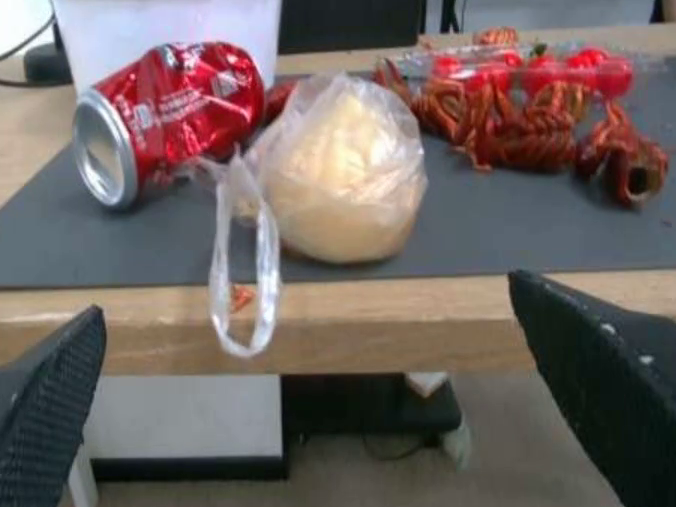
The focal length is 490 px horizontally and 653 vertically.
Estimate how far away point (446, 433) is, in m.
1.188
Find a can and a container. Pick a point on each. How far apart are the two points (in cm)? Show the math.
Can: at (185, 101), depth: about 32.5 cm
Container: at (115, 16), depth: about 37.9 cm
Gap across the image: about 9.0 cm
Depth gap = 37.9 - 32.5 = 5.4 cm
Total distance = sqrt(gap across the image^2 + depth gap^2) = sqrt(9.0^2 + 5.4^2) = 10.5 cm
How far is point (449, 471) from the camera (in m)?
1.157
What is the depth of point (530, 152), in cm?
31.7
